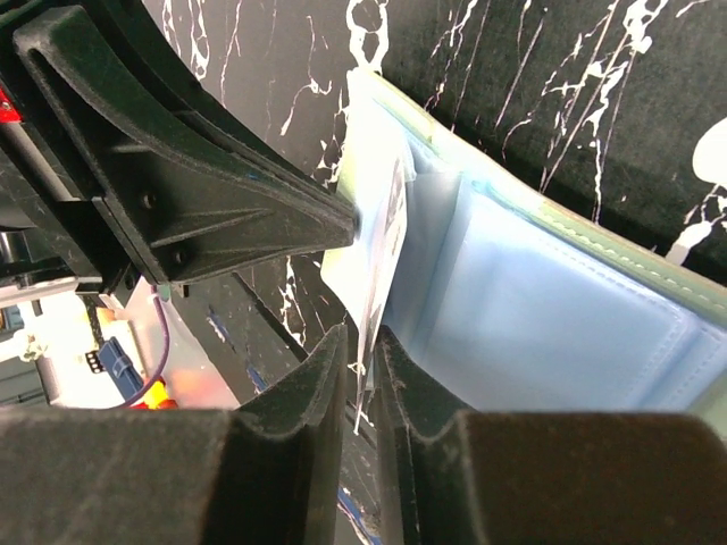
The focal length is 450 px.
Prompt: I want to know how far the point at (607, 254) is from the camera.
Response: About 11.1 centimetres

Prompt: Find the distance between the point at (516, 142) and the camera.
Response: About 13.1 centimetres

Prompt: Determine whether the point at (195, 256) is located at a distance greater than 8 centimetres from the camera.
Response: Yes

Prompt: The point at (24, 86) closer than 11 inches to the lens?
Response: Yes

